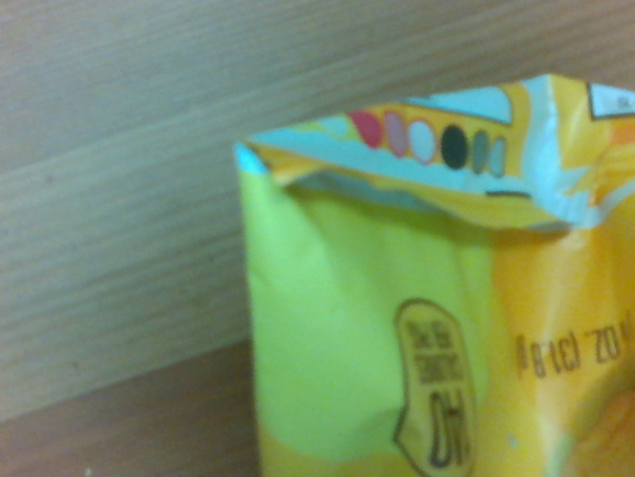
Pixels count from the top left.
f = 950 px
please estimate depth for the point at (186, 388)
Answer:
It's roughly 15.4 centimeters from the lens.
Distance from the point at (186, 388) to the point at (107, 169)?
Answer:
Around 3.8 centimeters, point to point.
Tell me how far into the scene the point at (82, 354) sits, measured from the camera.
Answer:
Its depth is about 15.1 centimeters.
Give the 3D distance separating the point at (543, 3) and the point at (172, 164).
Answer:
Looks like 6.3 centimeters.
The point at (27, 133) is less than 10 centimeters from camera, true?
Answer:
No
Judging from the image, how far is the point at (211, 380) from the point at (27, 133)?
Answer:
It's about 4.9 centimeters.
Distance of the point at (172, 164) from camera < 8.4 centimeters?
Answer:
No
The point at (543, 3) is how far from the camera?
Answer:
Somewhere near 14.8 centimeters.
